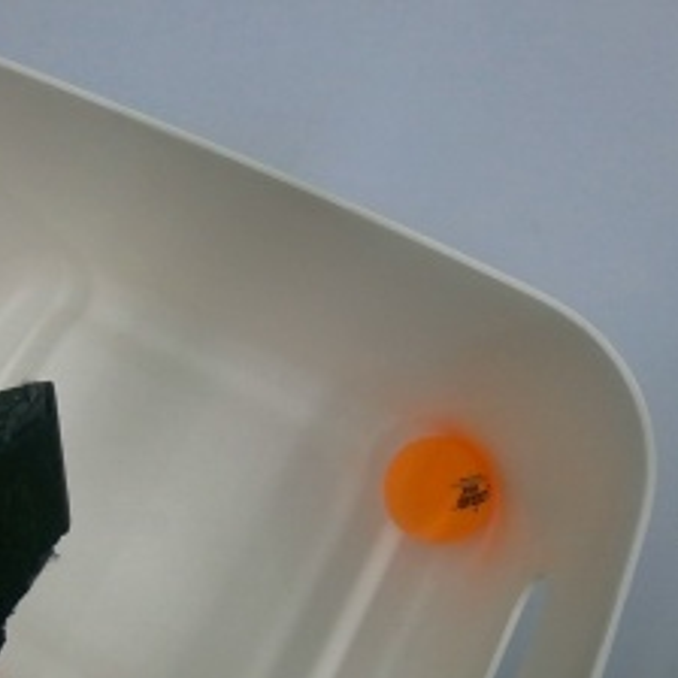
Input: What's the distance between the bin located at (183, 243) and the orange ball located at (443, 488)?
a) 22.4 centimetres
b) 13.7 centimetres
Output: b
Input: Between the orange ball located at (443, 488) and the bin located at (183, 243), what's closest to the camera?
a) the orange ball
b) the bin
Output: b
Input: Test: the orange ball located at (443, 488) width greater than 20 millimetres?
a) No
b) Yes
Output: b
